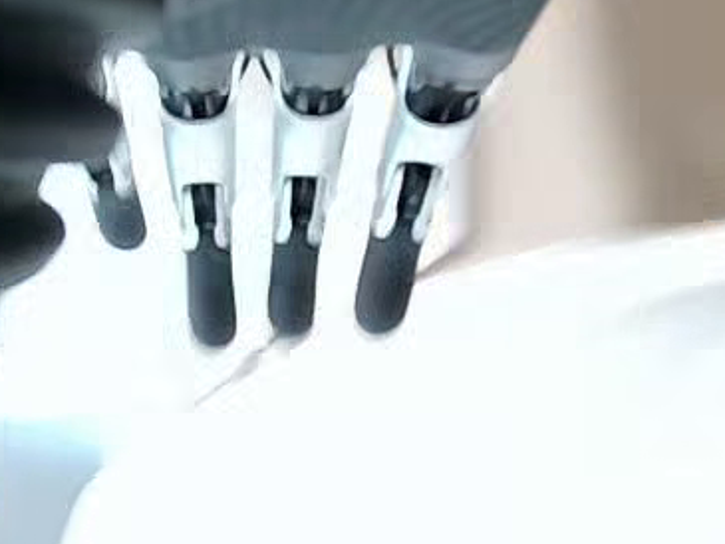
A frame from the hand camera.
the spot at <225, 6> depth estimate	8.0 cm
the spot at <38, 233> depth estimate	10.0 cm
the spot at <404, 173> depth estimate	14.2 cm
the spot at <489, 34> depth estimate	9.7 cm
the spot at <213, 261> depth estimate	15.6 cm
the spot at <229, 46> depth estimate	8.7 cm
